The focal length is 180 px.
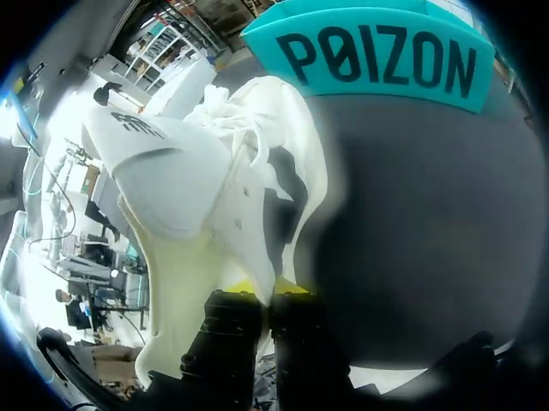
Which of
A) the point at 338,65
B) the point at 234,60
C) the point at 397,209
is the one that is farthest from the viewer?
the point at 234,60

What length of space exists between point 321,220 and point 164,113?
483 millimetres

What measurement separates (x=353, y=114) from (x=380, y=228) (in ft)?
0.573

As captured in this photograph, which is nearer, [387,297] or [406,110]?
[387,297]

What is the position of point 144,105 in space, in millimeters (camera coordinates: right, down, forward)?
(-3302, -2723, 3404)

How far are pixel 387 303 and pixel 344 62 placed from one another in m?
0.321

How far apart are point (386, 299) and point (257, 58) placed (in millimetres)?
380

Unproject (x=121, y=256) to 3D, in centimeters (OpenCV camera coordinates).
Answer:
(-186.5, 61.7, 167.2)

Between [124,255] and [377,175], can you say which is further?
[124,255]

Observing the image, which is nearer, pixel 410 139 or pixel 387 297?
pixel 387 297

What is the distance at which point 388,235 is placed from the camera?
0.170 m

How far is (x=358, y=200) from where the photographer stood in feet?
0.646

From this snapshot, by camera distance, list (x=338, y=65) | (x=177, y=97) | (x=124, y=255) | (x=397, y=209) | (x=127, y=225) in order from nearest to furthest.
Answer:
(x=397, y=209) < (x=338, y=65) < (x=177, y=97) < (x=127, y=225) < (x=124, y=255)

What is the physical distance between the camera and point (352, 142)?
8.65 inches

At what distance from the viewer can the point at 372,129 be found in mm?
209

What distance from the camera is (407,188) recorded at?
17.0cm

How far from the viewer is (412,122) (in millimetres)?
179

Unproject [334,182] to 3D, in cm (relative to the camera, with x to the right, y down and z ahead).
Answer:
(8.3, -3.2, 21.8)

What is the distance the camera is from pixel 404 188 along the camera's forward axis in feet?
0.563

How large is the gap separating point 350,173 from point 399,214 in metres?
0.081

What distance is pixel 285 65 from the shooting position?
0.732 ft

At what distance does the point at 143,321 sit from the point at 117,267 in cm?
75.0

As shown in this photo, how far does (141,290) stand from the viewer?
55.74 inches
